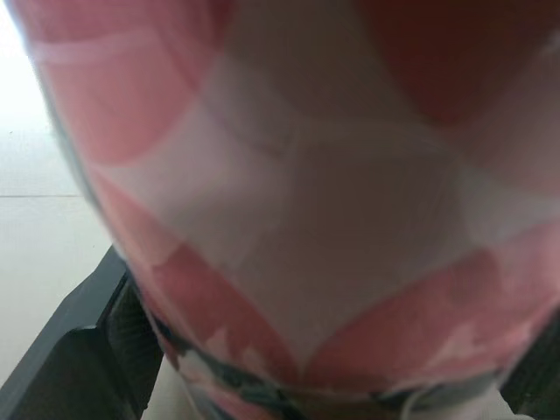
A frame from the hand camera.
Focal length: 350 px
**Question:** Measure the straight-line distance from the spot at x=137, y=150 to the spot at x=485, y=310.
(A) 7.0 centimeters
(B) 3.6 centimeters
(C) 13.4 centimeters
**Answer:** (A)

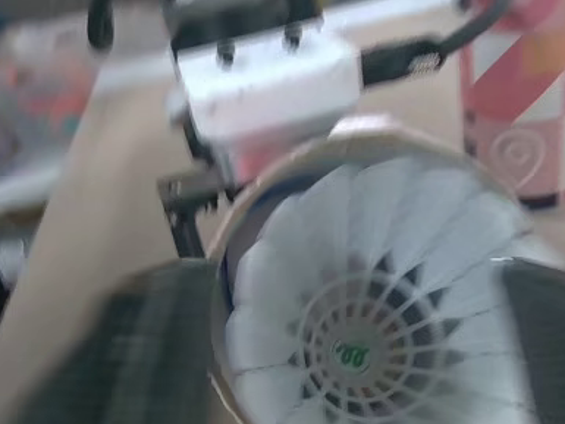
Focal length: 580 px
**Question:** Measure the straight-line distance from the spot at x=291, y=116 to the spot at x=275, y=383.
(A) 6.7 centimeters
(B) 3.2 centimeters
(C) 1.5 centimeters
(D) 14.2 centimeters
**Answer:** (A)

